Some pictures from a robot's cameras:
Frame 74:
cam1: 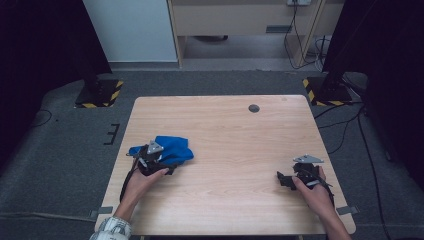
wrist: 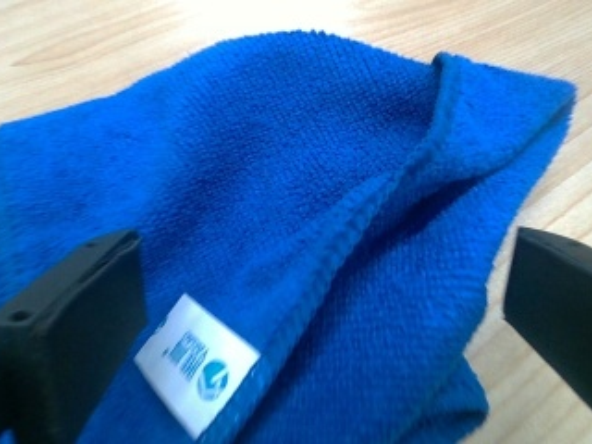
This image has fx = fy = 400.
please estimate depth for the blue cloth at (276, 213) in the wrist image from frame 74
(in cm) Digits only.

10.5

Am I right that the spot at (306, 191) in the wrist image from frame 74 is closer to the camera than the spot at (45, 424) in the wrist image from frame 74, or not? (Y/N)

N.

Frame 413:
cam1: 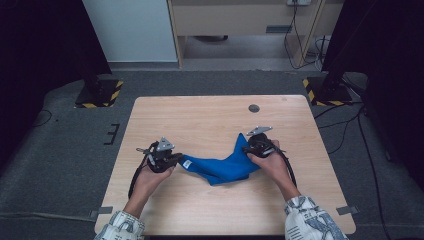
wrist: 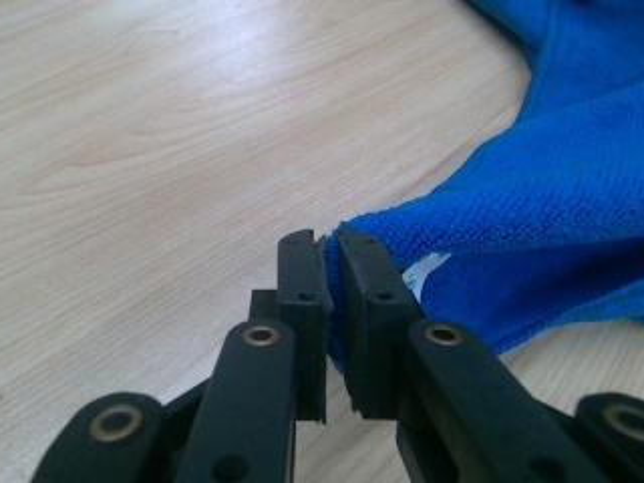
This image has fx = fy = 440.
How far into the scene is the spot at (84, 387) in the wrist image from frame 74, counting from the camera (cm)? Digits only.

6.4

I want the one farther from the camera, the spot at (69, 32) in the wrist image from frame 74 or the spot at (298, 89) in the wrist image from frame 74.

spot at (69, 32) in the wrist image from frame 74

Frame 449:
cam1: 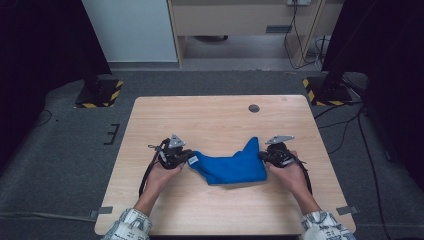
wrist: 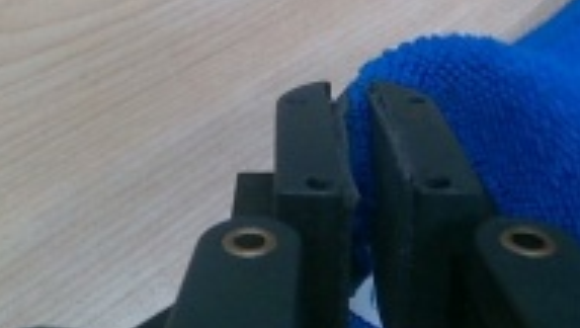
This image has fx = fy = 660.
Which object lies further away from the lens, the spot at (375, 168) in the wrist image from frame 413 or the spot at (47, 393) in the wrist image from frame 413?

spot at (375, 168) in the wrist image from frame 413

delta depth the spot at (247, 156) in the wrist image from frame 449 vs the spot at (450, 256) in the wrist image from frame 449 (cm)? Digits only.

8.3

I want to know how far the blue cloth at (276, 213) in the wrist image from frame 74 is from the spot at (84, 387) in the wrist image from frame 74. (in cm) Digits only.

5.9

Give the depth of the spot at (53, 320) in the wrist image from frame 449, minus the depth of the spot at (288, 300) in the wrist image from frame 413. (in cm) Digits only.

6.5

